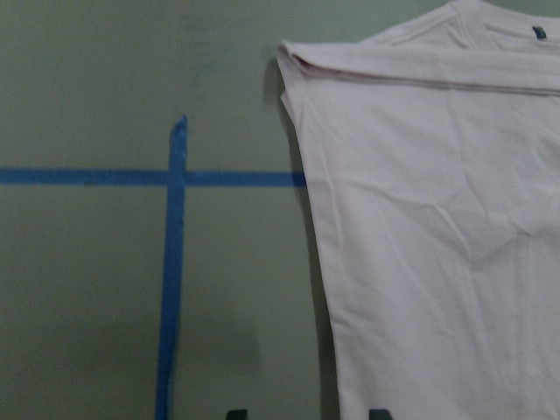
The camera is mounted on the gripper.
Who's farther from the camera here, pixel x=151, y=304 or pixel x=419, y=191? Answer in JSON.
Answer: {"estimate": "pixel x=419, y=191"}
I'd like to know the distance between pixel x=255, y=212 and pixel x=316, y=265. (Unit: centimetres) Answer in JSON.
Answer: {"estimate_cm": 4.7}
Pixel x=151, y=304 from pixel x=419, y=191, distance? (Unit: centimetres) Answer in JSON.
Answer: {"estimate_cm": 17.1}
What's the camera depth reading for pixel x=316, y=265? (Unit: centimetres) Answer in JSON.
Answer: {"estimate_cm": 23.5}
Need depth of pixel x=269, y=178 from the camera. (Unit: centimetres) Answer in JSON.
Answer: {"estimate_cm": 24.6}
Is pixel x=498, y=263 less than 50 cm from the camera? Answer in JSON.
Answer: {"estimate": true}
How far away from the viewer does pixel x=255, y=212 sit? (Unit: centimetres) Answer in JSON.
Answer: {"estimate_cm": 23.9}
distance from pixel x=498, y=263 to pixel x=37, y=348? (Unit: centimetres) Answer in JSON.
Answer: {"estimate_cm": 26.4}
